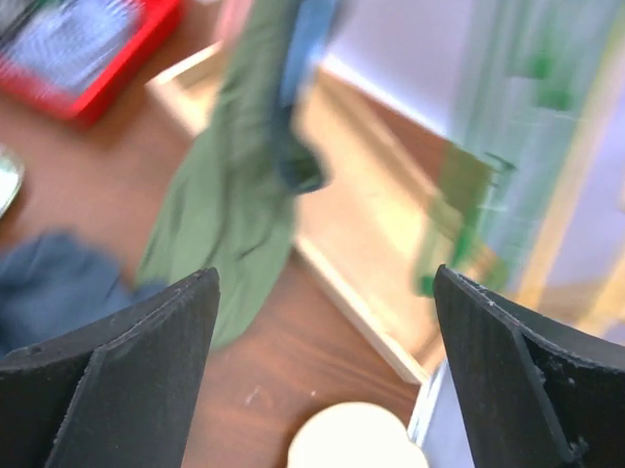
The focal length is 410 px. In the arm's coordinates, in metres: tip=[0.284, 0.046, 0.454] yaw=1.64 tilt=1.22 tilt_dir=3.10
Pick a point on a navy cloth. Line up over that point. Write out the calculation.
Navy cloth: at (54, 285)
Where the gripper would land: (236, 337)
Offset right in the picture ≈ -0.209 m
Offset up in the picture ≈ 0.051 m
Picture right, in the arm's axes = (cos(yaw), sin(yaw)) = (cos(1.64), sin(1.64)) = (-0.069, 0.998)
Picture up, in the arm's axes = (-sin(yaw), cos(yaw)) = (-0.998, -0.069)
Move = offset right * picture right + offset up * picture up = -0.209 * (-0.069, 0.998) + 0.051 * (-0.998, -0.069) = (-0.036, -0.212) m
Goal = tip + move = (0.284, 0.046) + (-0.036, -0.212) = (0.248, -0.166) m
Distance to move = sqrt((-0.036)^2 + (-0.212)^2) = 0.215 m
Lined up before the move (within 0.02 m)? 0.215 >= 0.02, so no
